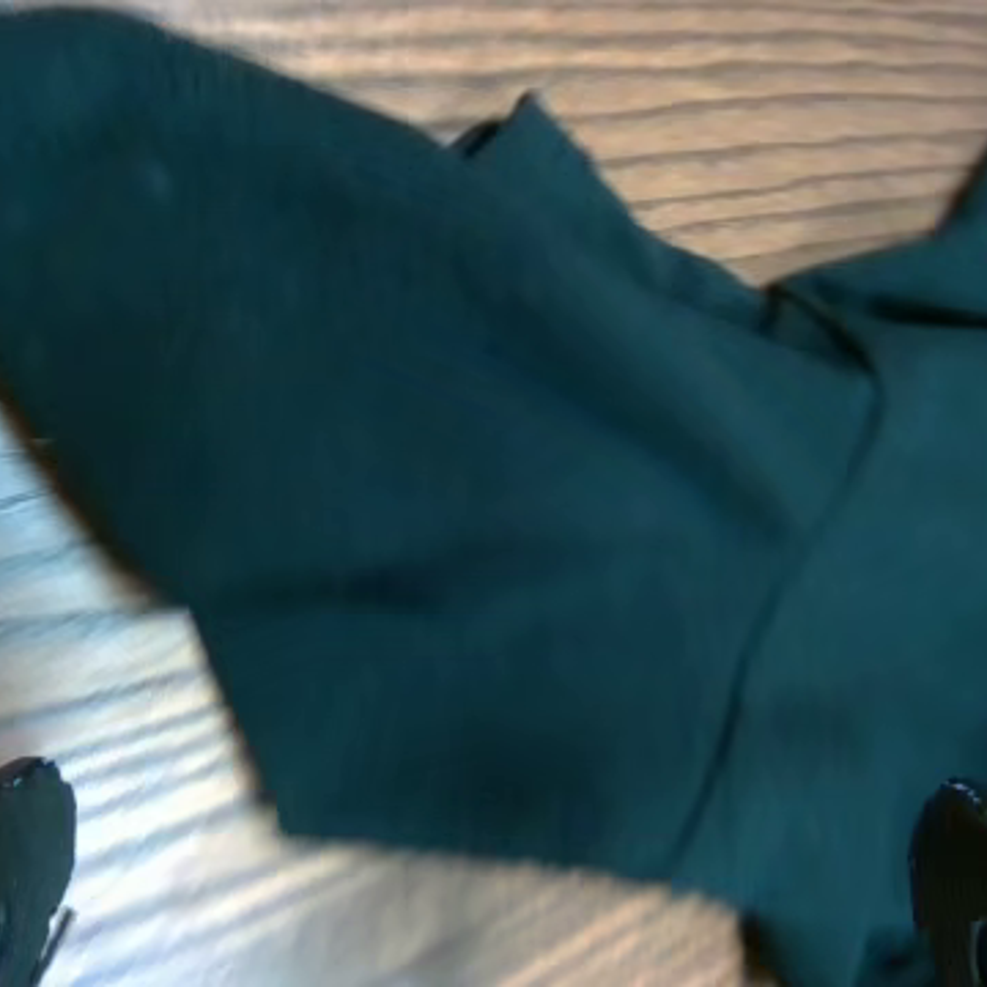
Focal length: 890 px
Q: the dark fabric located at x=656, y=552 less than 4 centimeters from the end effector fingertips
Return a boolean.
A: False
